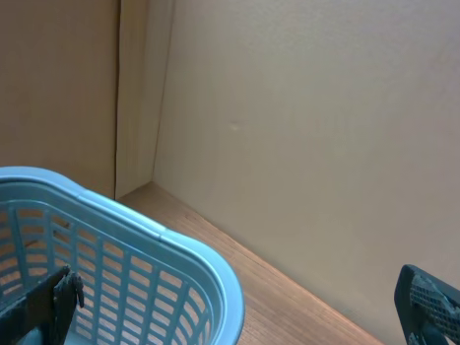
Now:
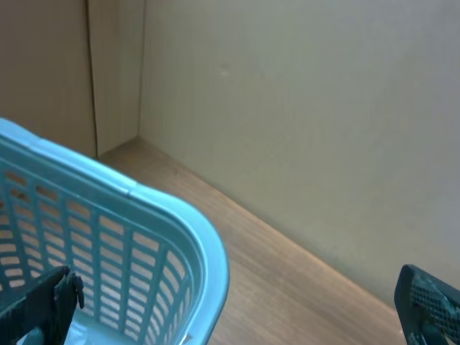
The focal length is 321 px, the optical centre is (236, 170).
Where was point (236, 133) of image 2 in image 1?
[244, 181]
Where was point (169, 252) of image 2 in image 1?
[191, 289]
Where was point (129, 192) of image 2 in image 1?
[160, 236]
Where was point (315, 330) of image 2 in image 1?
out of view
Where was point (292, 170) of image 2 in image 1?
[295, 215]
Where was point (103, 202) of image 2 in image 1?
[137, 244]
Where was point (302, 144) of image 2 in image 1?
[304, 192]
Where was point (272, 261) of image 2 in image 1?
[277, 302]
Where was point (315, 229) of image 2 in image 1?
[317, 271]
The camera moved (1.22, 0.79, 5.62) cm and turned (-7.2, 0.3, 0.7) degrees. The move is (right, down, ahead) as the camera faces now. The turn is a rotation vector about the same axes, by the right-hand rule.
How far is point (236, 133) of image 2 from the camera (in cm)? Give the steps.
Same point in image 1: (244, 181)
Lens distortion: small
Corrected for the turn = (244, 181) rotated by (7.2, -0.3, -0.7) degrees = (242, 140)
Disparity in y = 140 − 133 = 7 px, too small to triangulate
Depth ≈ 59.3 cm
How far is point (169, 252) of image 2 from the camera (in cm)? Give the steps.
Same point in image 1: (191, 289)
Lens distortion: small
Corrected for the turn = (191, 289) rotated by (7.2, -0.3, -0.7) degrees = (192, 246)
Disparity in x = 192 − 169 = 23 px
Pixels from centre = 192 − 236 = -44 px
Depth = (focal length × move right − pixels from centre × move ahead) ÷ disparity = (321 × 1.22 − (-44) × 5.62) ÷ 23 = (391.62 − (-247.28)) ÷ 23 = 638.9 ÷ 23 = 27.8 cm
